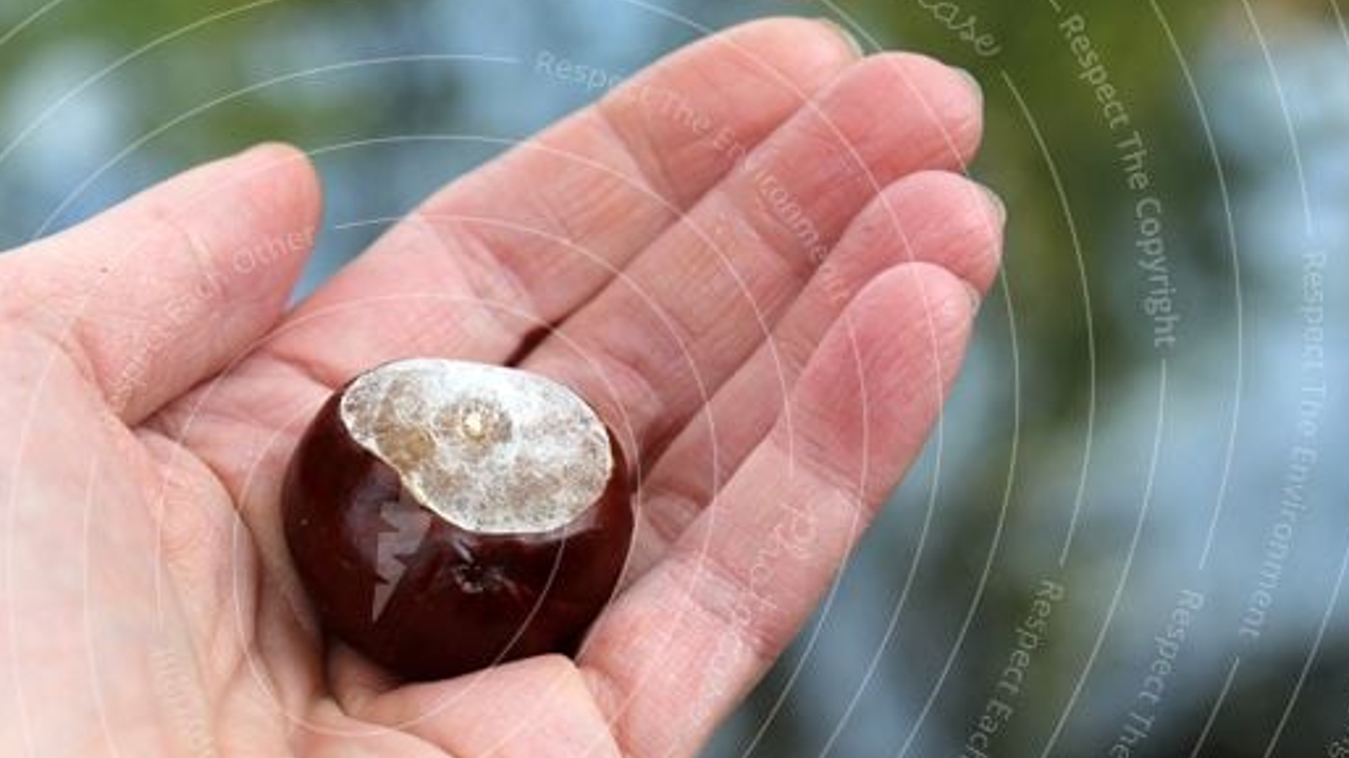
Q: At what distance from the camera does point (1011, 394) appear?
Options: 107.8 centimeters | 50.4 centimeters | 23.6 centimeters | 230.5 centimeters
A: 23.6 centimeters
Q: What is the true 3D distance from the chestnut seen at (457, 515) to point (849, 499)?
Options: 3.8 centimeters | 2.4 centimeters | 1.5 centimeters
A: 3.8 centimeters
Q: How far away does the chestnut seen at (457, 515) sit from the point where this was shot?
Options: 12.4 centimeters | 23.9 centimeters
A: 23.9 centimeters
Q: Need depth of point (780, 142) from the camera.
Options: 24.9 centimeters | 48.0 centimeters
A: 24.9 centimeters
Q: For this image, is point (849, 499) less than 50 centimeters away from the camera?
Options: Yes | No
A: Yes
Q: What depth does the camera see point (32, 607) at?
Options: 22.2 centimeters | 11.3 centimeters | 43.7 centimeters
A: 22.2 centimeters
